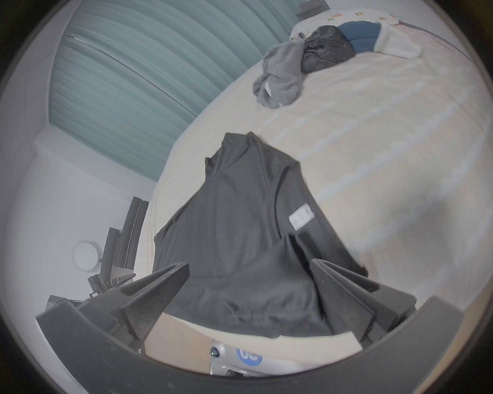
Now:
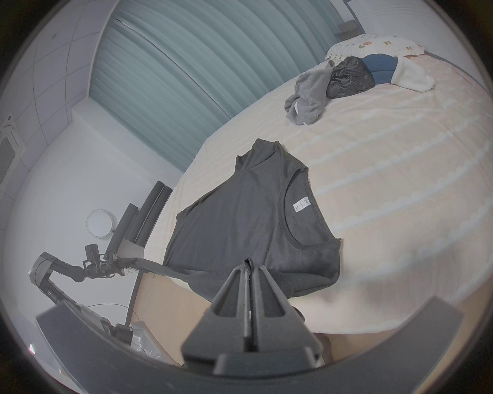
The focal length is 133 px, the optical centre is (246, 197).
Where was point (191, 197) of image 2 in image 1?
[166, 214]
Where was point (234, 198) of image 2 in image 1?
[210, 214]
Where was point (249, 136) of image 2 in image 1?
[217, 131]
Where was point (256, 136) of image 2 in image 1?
[225, 130]
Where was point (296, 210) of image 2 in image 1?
[296, 226]
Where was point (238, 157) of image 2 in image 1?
[207, 159]
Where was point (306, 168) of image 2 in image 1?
[297, 163]
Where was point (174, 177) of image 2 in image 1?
[149, 190]
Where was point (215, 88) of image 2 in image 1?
[175, 87]
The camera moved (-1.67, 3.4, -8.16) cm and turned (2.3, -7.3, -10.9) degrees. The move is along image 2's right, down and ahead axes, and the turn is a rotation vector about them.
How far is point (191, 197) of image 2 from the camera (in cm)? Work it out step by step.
Match in image 1: (166, 214)
Lens distortion: too large to triangulate
Estimated depth: about 67.4 cm
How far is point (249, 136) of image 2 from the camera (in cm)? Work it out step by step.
Match in image 1: (217, 131)
Lens distortion: small
Corrected for the turn = (217, 131) rotated by (-2.3, 7.3, 10.9) degrees = (247, 136)
Parallax in x = 247 - 249 = -2 px, too small to triangulate
Estimated depth: about 62.7 cm
